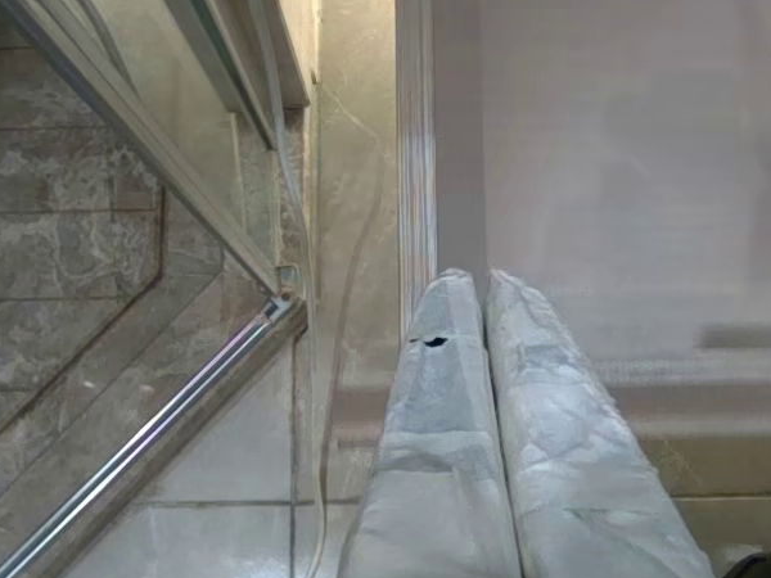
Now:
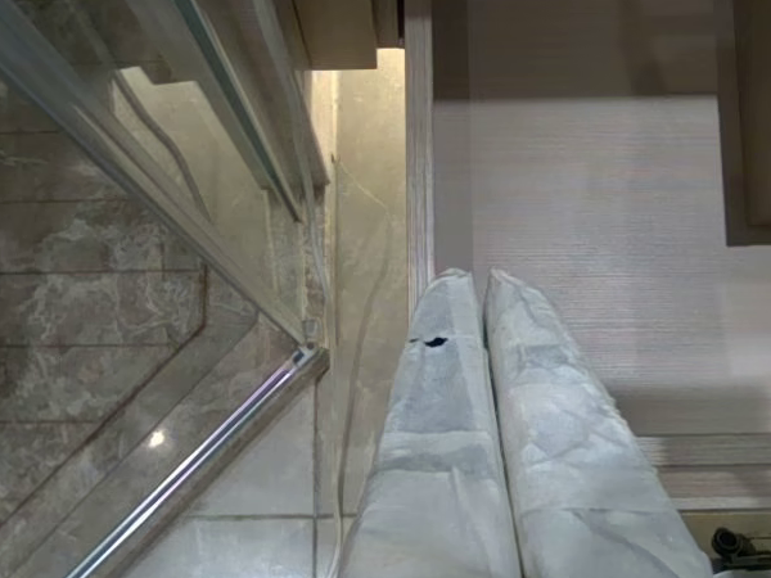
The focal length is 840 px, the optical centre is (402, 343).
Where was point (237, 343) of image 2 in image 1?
[198, 295]
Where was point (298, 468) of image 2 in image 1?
[273, 444]
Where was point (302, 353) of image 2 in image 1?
[276, 306]
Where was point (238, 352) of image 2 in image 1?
[199, 305]
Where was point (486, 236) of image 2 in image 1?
[500, 135]
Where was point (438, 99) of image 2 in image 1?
out of view
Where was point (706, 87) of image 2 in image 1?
out of view
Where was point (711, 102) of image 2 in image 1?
out of view
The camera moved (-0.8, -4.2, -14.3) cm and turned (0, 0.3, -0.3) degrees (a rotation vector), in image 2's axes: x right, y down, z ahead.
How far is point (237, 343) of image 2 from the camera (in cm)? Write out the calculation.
Same point in image 1: (198, 295)
Lens distortion: small
Without the rotation = (198, 295) rotated by (0, -0.3, 0.3) degrees = (194, 294)
Parallax in y = 294 - 343 = -49 px
Pixels from centre = 294 - 343 = -49 px
Depth = (focal length * move down - pixels from centre * move ahead) / parallax = (840 * (-4.2) - (-49) * (-14.3)) / (-49) = (-3528 - 700.7) / (-49) = -4228.7 / (-49) = 86.3 cm
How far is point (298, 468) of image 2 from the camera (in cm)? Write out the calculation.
Same point in image 1: (273, 444)
Lens distortion: small
Without the rotation = (273, 444) rotated by (0, -0.3, 0.3) degrees = (268, 443)
Parallax in x = 268 - 298 = -30 px
Pixels from centre = 268 - 402 = -134 px
Depth = (focal length * move right - pixels from centre * move ahead) / parallax = (840 * (-0.8) - (-134) * (-14.3)) / (-30) = (-672 - 1916.2) / (-30) = -2588.2 / (-30) = 86.3 cm
